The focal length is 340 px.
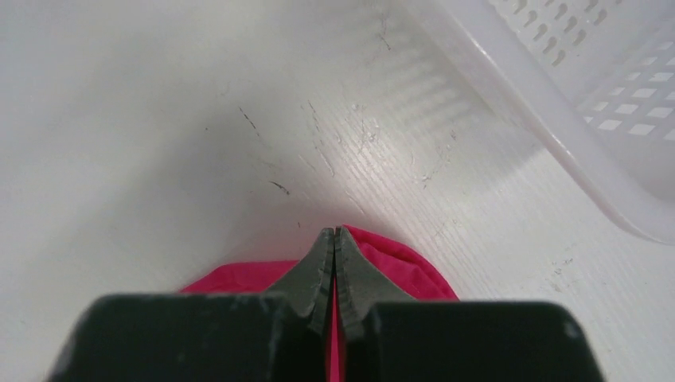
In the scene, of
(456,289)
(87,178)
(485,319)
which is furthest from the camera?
(456,289)

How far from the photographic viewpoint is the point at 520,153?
212 millimetres

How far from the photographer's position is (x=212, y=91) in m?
0.190

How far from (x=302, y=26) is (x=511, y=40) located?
0.411ft

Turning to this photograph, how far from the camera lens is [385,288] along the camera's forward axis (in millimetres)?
82

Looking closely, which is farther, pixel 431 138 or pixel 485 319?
pixel 431 138

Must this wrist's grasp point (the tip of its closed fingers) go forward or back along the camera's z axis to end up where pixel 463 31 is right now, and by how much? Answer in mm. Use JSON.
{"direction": "back", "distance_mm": 55}

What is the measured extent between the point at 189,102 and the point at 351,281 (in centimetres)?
15.2

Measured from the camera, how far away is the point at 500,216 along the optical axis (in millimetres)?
216

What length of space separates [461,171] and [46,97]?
0.775 feet

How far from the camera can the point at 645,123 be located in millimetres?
150

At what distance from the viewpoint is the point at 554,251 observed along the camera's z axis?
0.223 m

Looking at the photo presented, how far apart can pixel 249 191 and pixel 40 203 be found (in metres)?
0.115

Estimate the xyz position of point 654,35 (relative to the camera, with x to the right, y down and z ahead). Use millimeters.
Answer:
(193, -92, 205)

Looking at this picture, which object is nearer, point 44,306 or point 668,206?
point 668,206

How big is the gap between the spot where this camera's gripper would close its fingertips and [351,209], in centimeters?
5.8

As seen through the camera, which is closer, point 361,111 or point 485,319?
point 485,319

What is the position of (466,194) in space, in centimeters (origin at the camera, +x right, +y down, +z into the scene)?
(8.1, 0.4, 21.2)

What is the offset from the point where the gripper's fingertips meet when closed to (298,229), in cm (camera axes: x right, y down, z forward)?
(-2.1, 0.6, 5.6)

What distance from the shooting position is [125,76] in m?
0.185

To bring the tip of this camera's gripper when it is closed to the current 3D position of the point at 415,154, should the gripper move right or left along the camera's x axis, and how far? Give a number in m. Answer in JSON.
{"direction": "right", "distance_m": 0.049}

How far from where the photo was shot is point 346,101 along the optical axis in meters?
0.198

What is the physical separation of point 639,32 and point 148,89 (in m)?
0.288

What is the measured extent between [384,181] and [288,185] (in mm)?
57

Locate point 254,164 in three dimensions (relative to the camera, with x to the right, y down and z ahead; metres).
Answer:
(-0.047, -0.014, 0.198)

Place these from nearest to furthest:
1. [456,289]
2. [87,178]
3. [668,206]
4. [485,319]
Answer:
[485,319] < [668,206] < [87,178] < [456,289]

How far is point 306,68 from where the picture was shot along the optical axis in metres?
0.193
